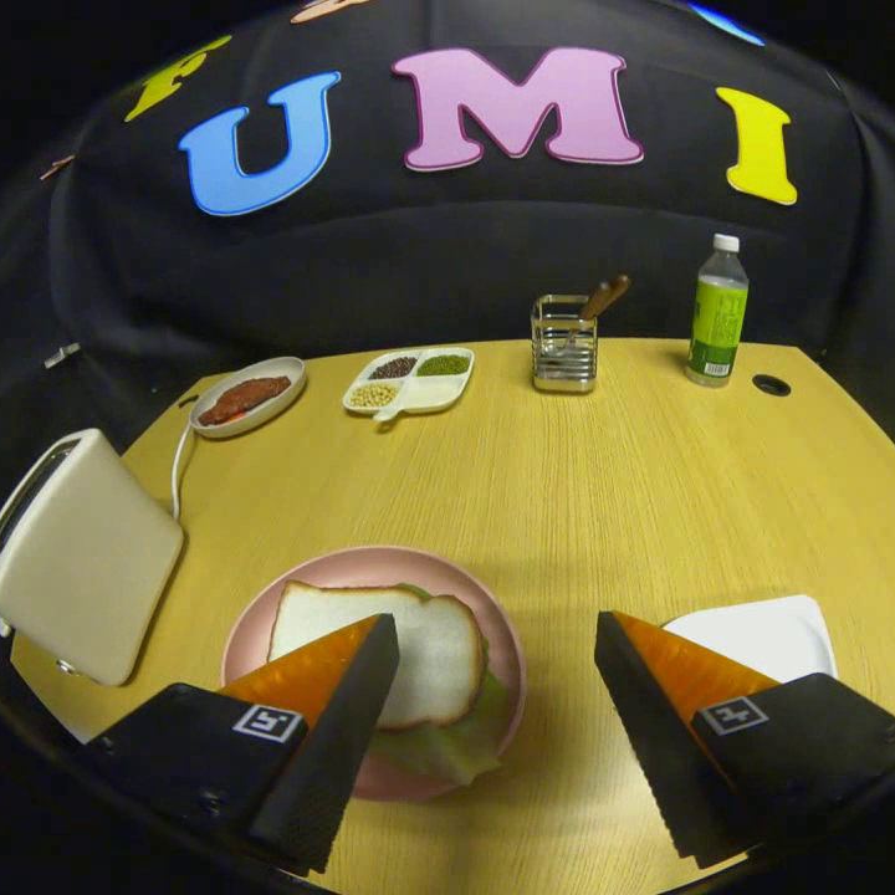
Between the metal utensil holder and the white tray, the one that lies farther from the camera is the metal utensil holder.
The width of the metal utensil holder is 7.6 cm.
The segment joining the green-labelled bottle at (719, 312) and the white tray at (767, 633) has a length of 37.9 cm.
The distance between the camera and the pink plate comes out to 26.6 cm.
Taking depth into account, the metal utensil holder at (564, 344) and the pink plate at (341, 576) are 35.2 cm apart.
